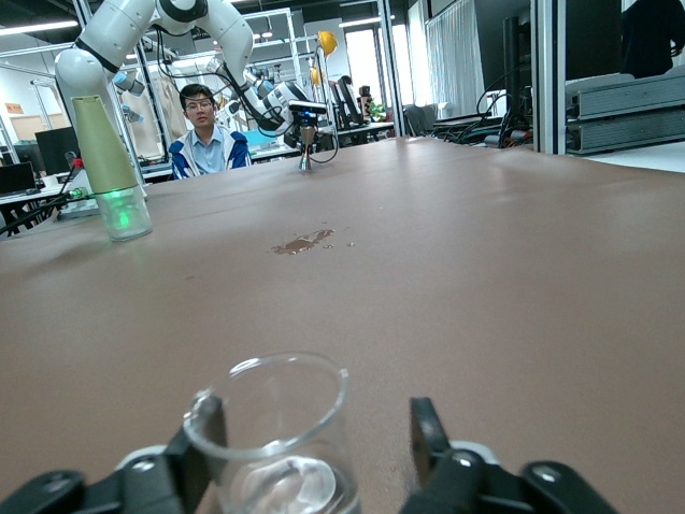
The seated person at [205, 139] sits 93.9 in from the camera.
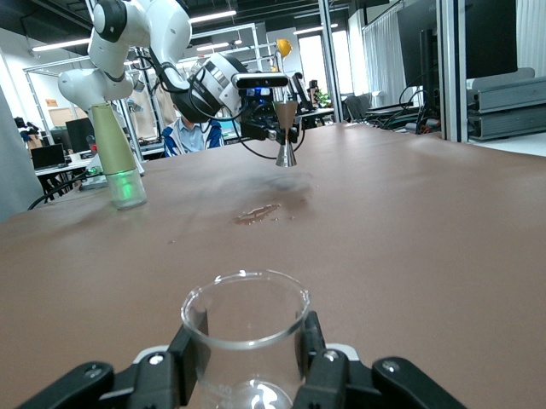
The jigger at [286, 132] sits 24.3 in from the camera.
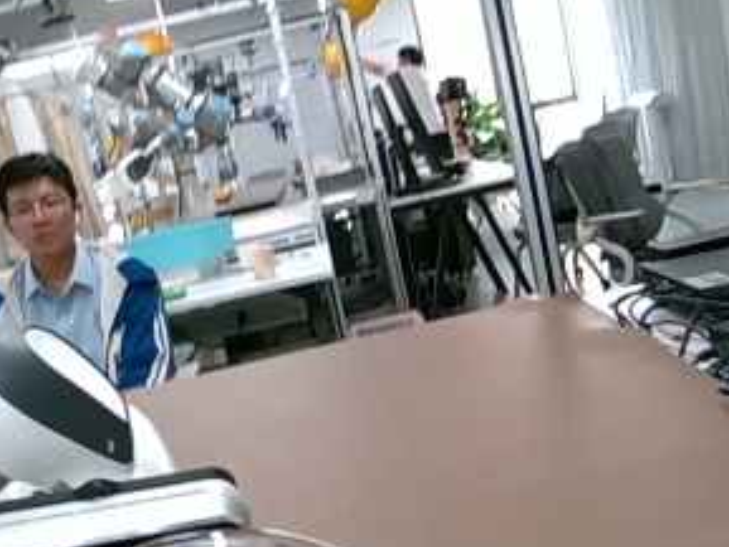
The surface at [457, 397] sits 45.1 in from the camera.
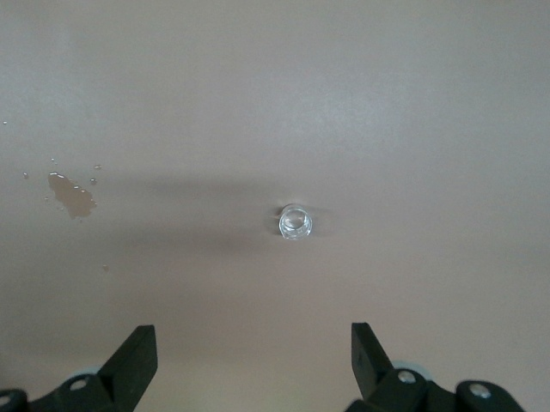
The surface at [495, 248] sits 23.0 in from the camera.
